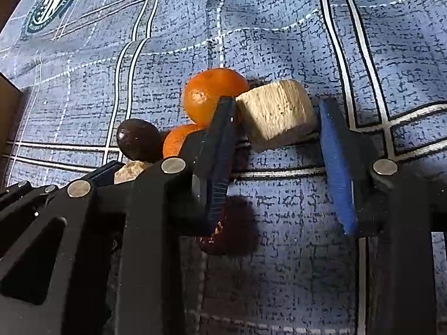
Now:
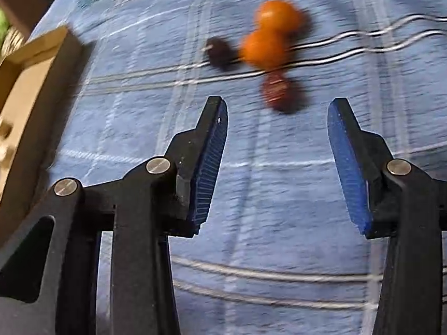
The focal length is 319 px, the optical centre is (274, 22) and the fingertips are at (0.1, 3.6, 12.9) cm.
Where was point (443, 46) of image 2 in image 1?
out of view
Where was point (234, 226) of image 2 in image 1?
out of view
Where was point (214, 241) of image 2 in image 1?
out of view
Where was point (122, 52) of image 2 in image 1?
[50, 111]
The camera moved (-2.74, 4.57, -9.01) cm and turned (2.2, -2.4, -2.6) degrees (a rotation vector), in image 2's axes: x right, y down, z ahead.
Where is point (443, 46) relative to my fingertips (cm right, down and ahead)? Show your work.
In image 1: out of view, so can't triangulate
Depth ~ 18.2 cm
Right of the camera ~ 10.8 cm
Down from the camera ~ 1.5 cm
Offset = (right, down, depth) - fingertips = (10.8, 1.5, 18.2) - (0.1, 3.6, 12.9) = (10.7, -2.1, 5.3) cm
Would the fingertips close on that exact spot? no
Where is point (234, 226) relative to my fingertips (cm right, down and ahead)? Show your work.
In image 1: out of view, so can't triangulate
Depth ~ 15.5 cm
Right of the camera ~ -2.3 cm
Down from the camera ~ 11.7 cm
Offset = (right, down, depth) - fingertips = (-2.3, 11.7, 15.5) - (0.1, 3.6, 12.9) = (-2.4, 8.1, 2.6) cm
Would the fingertips close on that exact spot? no
